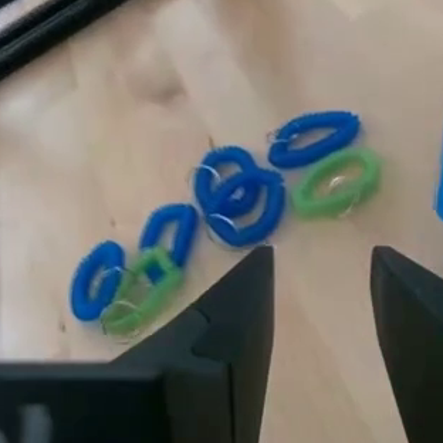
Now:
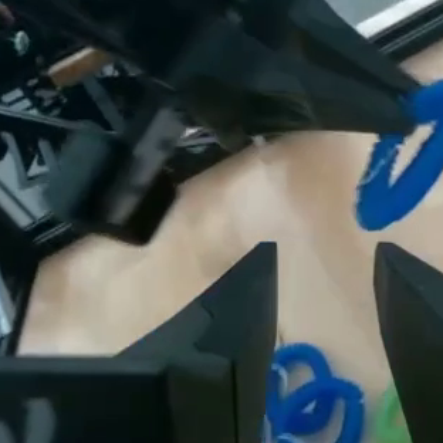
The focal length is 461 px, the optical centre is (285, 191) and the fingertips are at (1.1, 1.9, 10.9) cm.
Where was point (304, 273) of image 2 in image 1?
[232, 88]
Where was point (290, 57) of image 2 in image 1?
out of view
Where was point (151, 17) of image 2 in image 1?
out of view
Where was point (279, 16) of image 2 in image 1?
out of view
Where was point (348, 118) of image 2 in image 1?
out of view
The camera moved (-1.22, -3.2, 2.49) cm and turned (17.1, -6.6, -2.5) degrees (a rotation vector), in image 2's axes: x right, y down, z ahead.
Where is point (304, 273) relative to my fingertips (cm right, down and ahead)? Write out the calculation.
Match in image 1: (232, 88)
Lens distortion: small
Without the rotation = (232, 88) rotated by (-17.1, 6.6, 2.5) degrees = (288, 227)
Disparity in y = 227 - 273 = -46 px
Pixels from centre = 227 - 191 = 36 px
Depth = (focal length * move down - pixels from centre * move ahead) / disparity = (461 * (-3.2) - 36 * 2.49) / (-46) = (-1475.2 - 89.64) / (-46) = -1564.84 / (-46) = 34.0 cm
Right of the camera = (x - centre x) * depth / focal length = (304 - 285) * 34.0 / 461 = 1.4 cm
Down from the camera = (y - centre y) * depth / focal length = (273 - 191) * 34.0 / 461 = 6.0 cm
From the fingertips = (right, down, depth) - fingertips = (1.4, 6.0, 34.0) - (1.1, 1.9, 10.9) = (0.3, 4.1, 23.1) cm
Would closing now pinch that exact spot? no
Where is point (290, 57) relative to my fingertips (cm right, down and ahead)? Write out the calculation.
Match in image 1: out of view, so can't triangulate
Depth by eye: about 15.5 cm
Right of the camera = (x - centre x) * depth / focal length = (290 - 285) * 15.5 / 461 = 0.2 cm
Down from the camera = (y - centre y) * depth / focal length = (57 - 191) * 15.5 / 461 = -4.5 cm
From the fingertips = (right, down, depth) - fingertips = (0.2, -4.5, 15.5) - (1.1, 1.9, 10.9) = (-0.9, -6.4, 4.6) cm
Would closing now pinch that exact spot? no
